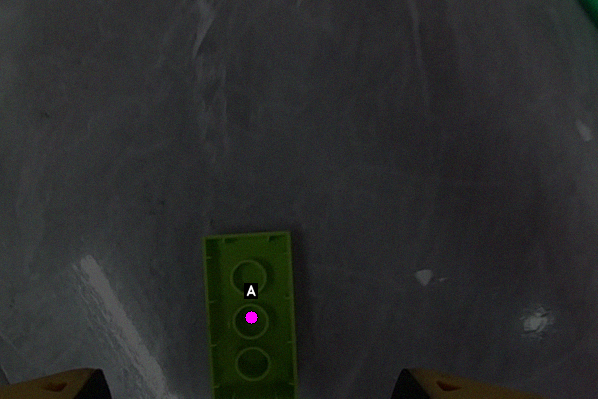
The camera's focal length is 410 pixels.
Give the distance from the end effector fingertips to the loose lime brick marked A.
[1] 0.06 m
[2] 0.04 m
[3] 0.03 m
1
